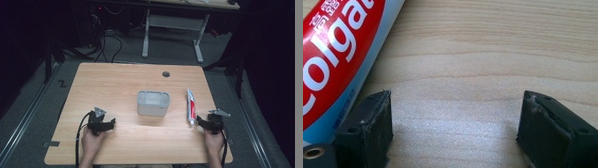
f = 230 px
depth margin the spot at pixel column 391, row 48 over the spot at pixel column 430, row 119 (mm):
23
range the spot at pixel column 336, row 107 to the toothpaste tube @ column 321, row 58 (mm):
19
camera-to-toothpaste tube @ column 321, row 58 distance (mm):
83
